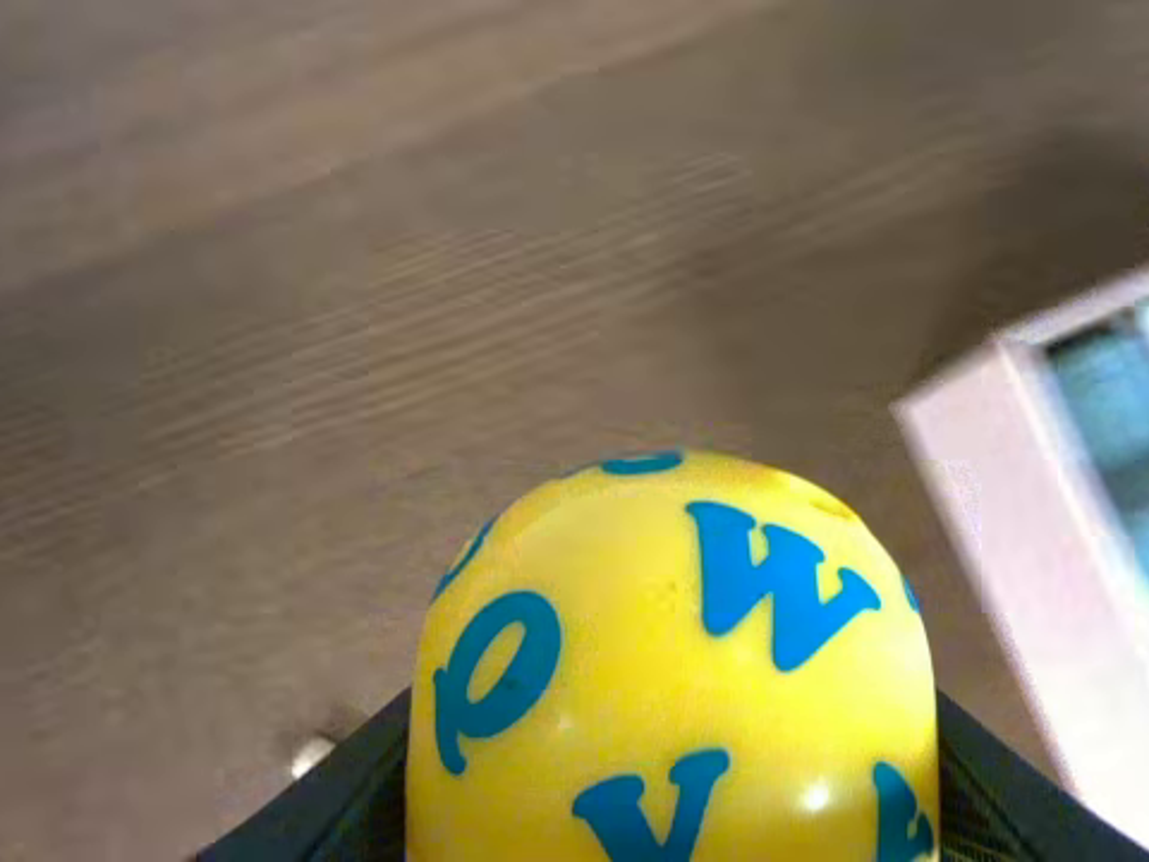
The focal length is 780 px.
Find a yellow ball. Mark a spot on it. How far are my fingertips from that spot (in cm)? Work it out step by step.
Where the fingertips would meet: pixel (670, 708), depth ~ 9.5 cm
Yellow ball: pixel (678, 686), depth ~ 6.7 cm
Forward = object depth - fingertip depth = 6.7 - 9.5 = -2.8 cm
Right of the fingertips ~ 0.1 cm
Down from the fingertips ~ -1.2 cm
Straight-line distance = sqrt(forward**2 + right**2 + down**2) = sqrt((-2.8)**2 + 0.1**2 + (-1.2)**2) = 3.0 cm
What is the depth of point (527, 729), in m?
0.07
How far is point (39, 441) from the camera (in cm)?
30.9
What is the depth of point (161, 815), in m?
0.29
